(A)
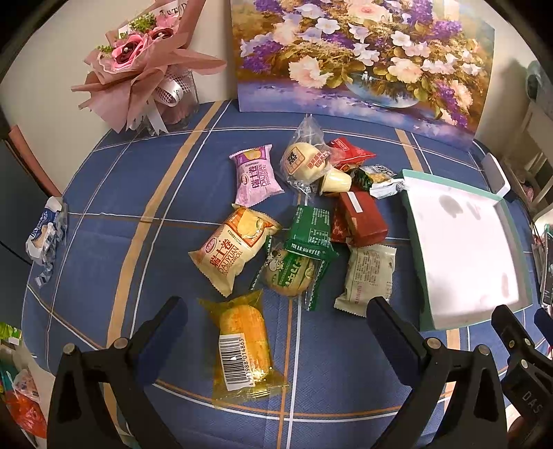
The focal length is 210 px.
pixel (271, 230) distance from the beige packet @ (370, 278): 0.120 meters.
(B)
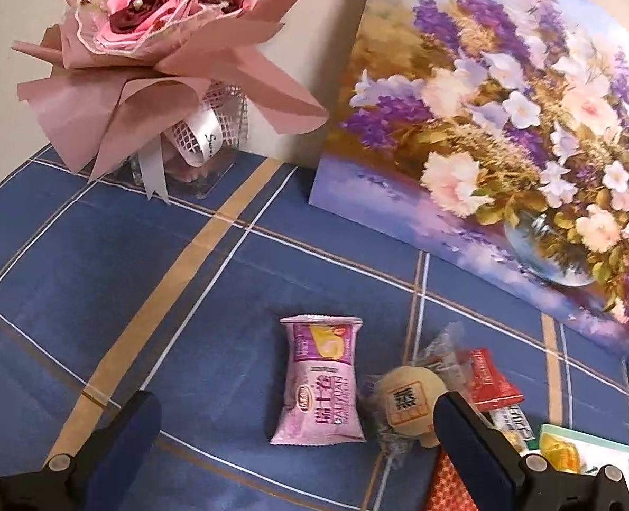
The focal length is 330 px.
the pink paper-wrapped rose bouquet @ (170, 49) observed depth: 0.189 meters.
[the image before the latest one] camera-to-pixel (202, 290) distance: 0.225 meters.
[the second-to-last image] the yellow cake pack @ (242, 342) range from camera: 0.161 meters.
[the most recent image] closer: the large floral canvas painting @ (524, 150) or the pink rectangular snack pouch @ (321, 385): The pink rectangular snack pouch.
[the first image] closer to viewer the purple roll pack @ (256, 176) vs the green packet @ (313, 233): The green packet.
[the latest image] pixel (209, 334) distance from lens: 0.252 meters.
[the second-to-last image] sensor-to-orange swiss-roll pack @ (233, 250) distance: 0.215 meters.
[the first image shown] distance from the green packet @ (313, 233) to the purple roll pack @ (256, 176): 0.111 meters.
